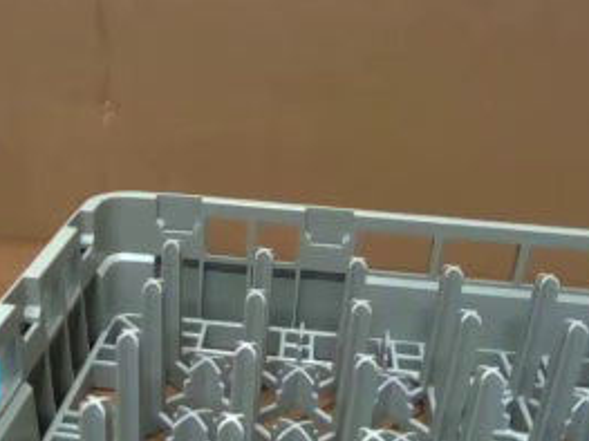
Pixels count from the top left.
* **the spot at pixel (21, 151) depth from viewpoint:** 60 cm
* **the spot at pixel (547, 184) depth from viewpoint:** 60 cm
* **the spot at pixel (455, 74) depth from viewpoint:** 57 cm
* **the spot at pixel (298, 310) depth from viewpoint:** 47 cm
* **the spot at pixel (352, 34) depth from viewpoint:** 56 cm
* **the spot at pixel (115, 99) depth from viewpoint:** 58 cm
